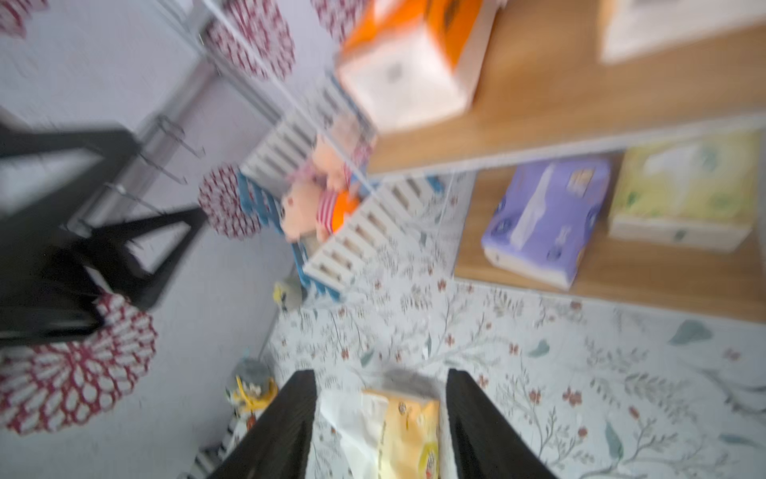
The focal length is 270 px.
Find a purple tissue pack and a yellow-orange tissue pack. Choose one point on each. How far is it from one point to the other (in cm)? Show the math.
Purple tissue pack: at (536, 238), depth ≈ 32.2 cm
Yellow-orange tissue pack: at (387, 424), depth ≈ 31.9 cm
Difference across the image ≈ 27.4 cm
Depth difference = 32.2 − 31.9 = 0.3 cm
Straight-line distance = √(difference across the image² + depth difference²) = √(27.4² + 0.3²) = 27.4 cm
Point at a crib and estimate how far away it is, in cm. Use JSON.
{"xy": [328, 263], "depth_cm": 50.6}
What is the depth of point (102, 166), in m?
0.131
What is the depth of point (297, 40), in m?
0.552
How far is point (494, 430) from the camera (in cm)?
6.6
